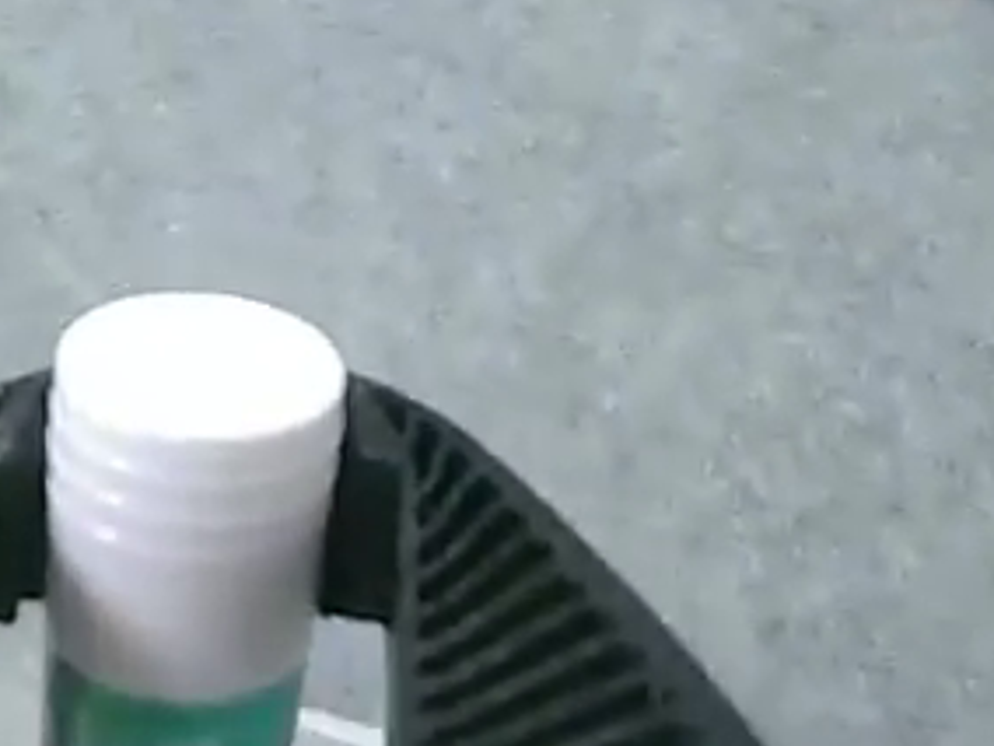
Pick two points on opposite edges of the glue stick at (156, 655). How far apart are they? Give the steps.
Actual size ≈ 2.0 cm
Edges: (55, 651), (303, 663)
Apparent size = √((303 - 55)² + (663 - 651)²) = 248 px
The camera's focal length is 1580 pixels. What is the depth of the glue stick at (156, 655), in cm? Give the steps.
Depth = focal length · actual size / apparent size = 1580 · 2.0 / 248 = 12.7 cm
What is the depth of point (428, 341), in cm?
41.2
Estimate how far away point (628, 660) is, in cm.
9.6
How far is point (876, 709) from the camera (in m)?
0.342
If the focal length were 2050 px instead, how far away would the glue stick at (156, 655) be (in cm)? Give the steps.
Depth = focal length · actual size / apparent size = 2050 · 2.0 / 248 = 16.5 cm
